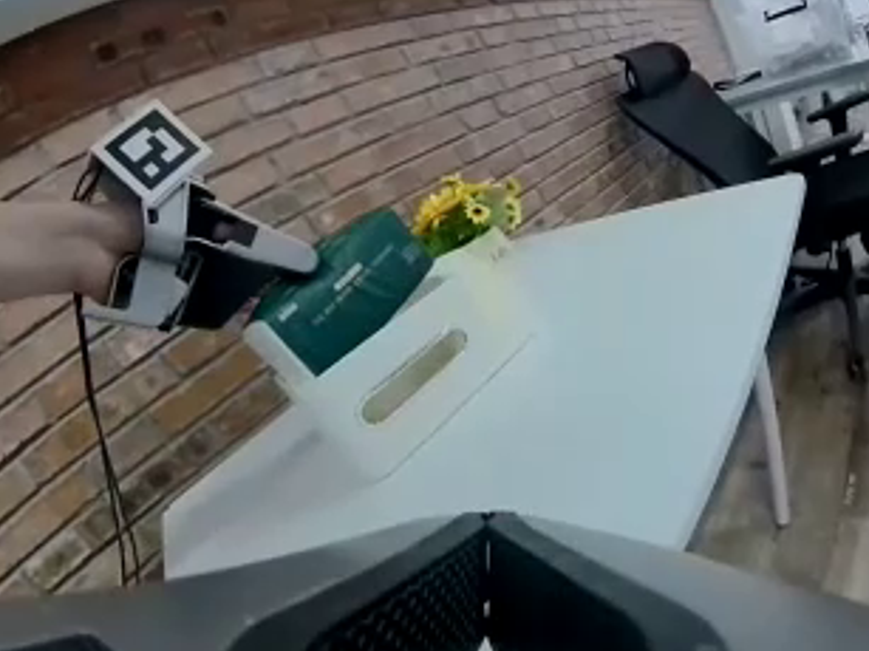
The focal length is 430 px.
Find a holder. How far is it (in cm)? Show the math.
Position in the image: (417, 372)
Endpoints: (307, 412), (472, 261)
Size in the image = √((472 - 307)² + (412 - 261)²) = 224 px
Physical size ≈ 19.6 cm
Depth = focal length × physical size / size in the image = 430 × 19.6 / 224 = 37.6 cm
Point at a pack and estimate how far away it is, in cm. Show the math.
Position in the image: (338, 292)
Endpoints: (317, 271), (372, 333)
Size in the image = √((372 - 317)² + (333 - 271)²) = 83 px
Physical size ≈ 6.7 cm
Depth = focal length × physical size / size in the image = 430 × 6.7 / 83 = 34.7 cm
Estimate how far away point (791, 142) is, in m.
2.45
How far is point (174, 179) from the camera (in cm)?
25.7
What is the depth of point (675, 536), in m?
0.18
